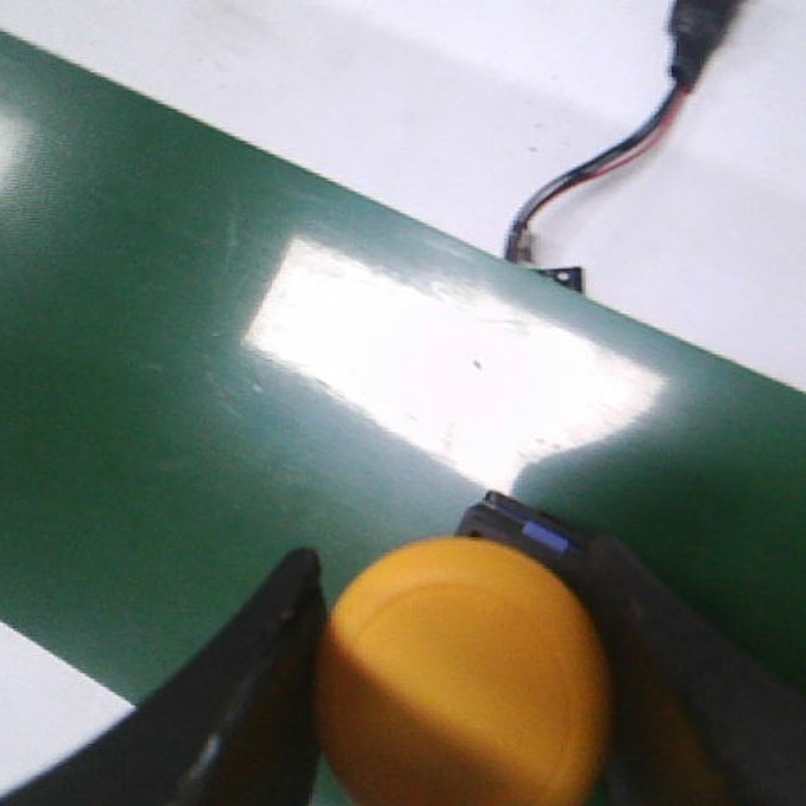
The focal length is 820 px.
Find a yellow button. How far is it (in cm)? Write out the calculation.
Pixel: (462, 680)
Endpoints: (318, 671), (607, 671)
Apparent span = 607 - 318 = 289 px
Physical span ~ 3.3 cm
Depth = focal length * physical span / apparent span = 820 * 3.3 / 289 = 9.4 cm
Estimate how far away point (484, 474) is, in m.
0.203
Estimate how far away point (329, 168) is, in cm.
29.7
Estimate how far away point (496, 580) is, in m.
0.096
